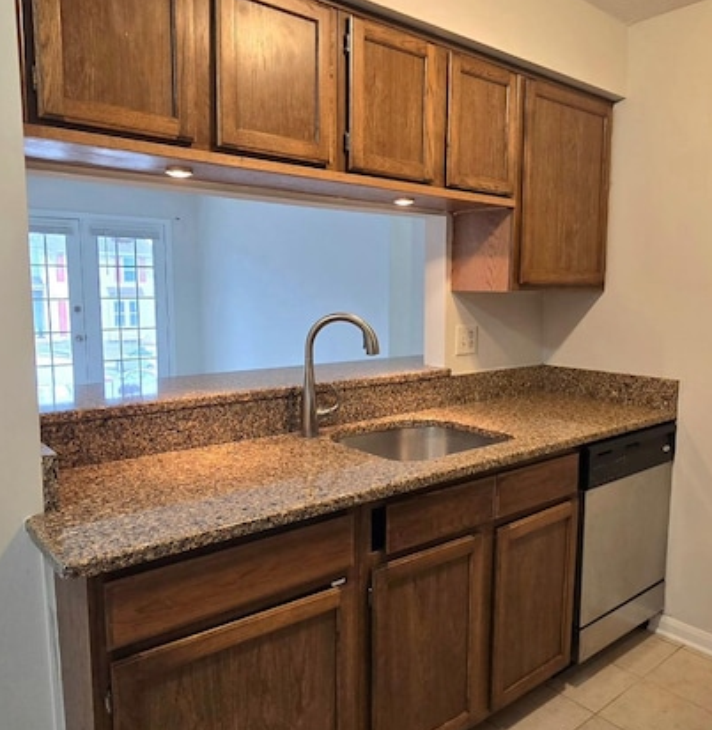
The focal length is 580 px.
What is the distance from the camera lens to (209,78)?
4.36 feet

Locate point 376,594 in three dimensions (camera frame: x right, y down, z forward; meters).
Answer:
(0.04, 0.56, 1.46)

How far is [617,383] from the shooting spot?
104 inches

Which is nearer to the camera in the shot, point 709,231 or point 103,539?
point 103,539

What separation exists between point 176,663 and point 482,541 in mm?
941

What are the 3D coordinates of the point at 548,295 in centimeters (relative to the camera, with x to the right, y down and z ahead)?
(86, -33, 282)

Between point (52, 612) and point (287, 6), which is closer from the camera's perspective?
point (52, 612)

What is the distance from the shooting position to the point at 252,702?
1239 mm

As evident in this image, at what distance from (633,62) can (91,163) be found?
7.14 feet

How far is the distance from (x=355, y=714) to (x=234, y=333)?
13.8ft

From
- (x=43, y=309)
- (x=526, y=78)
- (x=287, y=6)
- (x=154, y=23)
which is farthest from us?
(x=43, y=309)

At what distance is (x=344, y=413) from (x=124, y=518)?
1044 mm

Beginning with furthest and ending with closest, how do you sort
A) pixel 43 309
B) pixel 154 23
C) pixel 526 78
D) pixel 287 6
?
pixel 43 309
pixel 526 78
pixel 287 6
pixel 154 23

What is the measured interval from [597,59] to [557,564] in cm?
186

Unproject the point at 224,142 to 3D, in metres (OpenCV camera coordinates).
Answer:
(-0.32, -0.54, 1.36)

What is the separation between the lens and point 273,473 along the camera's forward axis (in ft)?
4.85

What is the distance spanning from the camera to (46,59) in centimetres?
108

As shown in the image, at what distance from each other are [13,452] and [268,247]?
12.5ft

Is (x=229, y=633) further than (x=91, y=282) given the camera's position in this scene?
No

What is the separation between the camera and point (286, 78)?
4.82ft

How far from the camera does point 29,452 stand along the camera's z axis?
113cm

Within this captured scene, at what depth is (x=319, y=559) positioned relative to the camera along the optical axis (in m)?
1.32

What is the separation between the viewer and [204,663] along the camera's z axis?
115cm
